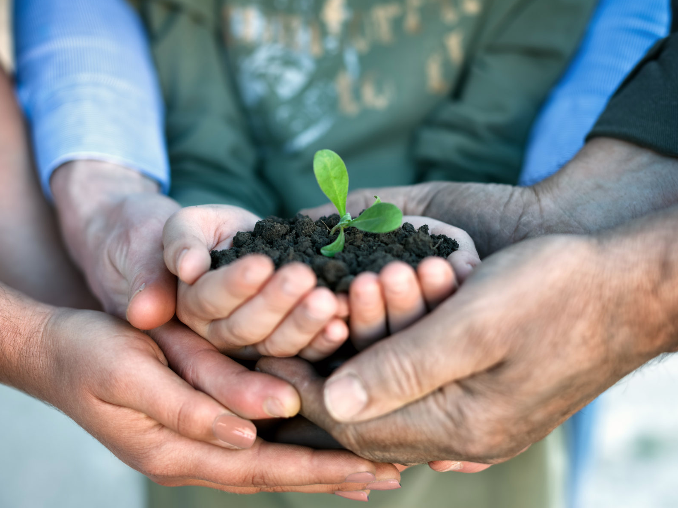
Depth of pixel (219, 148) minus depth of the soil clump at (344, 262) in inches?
Roughly 5.4 inches.

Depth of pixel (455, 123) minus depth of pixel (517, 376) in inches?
Roughly 6.6 inches.

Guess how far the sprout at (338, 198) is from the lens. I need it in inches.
About 11.9 inches from the camera.

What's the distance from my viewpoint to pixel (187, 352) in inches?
Pixel (187, 352) sits about 11.1 inches away.

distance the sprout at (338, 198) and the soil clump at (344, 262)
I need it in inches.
My estimate is 1.6 inches.

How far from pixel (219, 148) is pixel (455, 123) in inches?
Looks like 5.6 inches.

